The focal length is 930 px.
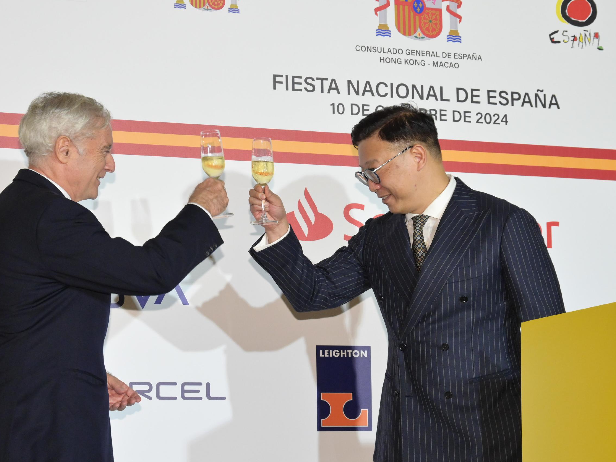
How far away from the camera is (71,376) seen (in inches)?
90.4

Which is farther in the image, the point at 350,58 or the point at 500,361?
the point at 350,58

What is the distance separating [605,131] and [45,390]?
7.73 ft

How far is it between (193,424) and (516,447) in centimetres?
115

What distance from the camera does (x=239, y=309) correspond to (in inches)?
127

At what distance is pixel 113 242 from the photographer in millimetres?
2393

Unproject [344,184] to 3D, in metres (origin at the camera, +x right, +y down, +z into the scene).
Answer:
(0.13, -0.17, 3.36)

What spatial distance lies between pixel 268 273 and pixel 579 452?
179cm

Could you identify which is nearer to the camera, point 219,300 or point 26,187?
point 26,187

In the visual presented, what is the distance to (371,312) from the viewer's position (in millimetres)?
3322

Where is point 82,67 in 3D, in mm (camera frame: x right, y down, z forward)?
(-751, -544, 3175)

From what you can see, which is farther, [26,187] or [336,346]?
[336,346]

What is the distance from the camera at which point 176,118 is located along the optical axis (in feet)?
10.6

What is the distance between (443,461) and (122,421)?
1141mm

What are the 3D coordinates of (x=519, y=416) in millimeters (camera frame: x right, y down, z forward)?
(569, 498, 2478)

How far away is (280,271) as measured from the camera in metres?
2.82

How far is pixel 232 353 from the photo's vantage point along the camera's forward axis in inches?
125

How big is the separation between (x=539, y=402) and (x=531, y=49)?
7.31 ft

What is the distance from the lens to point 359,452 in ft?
10.6

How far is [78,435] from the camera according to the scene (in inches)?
89.0

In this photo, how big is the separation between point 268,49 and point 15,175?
38.2 inches
